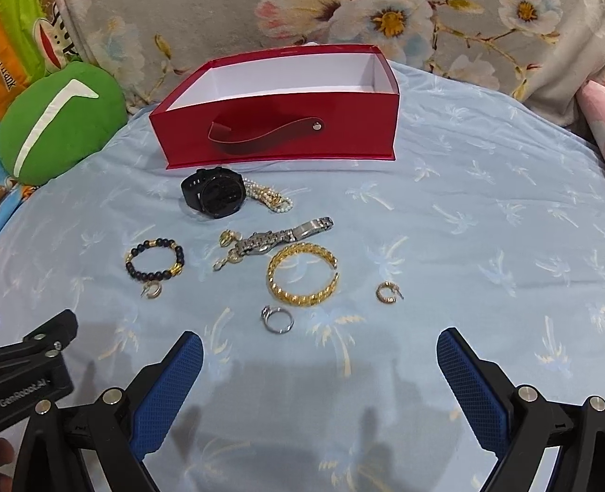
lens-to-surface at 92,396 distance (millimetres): 160
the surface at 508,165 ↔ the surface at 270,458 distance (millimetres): 455
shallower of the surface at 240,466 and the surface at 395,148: surface at 240,466
